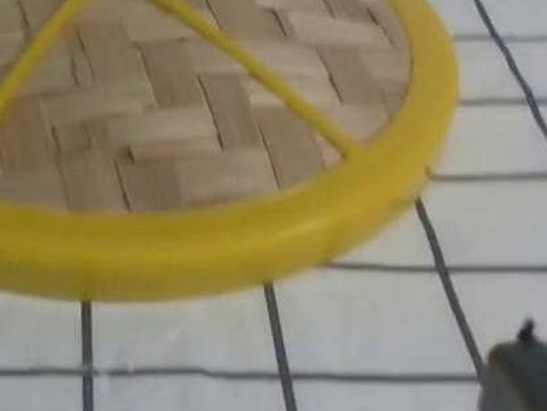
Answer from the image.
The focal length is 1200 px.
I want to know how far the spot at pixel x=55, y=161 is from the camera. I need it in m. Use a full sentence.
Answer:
The depth of the spot at pixel x=55, y=161 is 0.317 meters.
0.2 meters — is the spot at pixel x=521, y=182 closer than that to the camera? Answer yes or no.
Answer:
no
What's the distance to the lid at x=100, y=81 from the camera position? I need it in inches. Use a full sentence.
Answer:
Looking through the camera, the lid at x=100, y=81 is about 13.2 inches away.
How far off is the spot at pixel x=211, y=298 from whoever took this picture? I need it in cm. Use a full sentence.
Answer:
The spot at pixel x=211, y=298 appears at a camera distance of 31.6 centimeters.
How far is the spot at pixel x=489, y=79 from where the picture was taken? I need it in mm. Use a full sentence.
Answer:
The camera sees the spot at pixel x=489, y=79 at a depth of 415 millimeters.
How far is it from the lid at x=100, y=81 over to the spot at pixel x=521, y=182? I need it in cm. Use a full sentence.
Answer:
The 3D distance between the lid at x=100, y=81 and the spot at pixel x=521, y=182 comes to 12.9 centimeters.
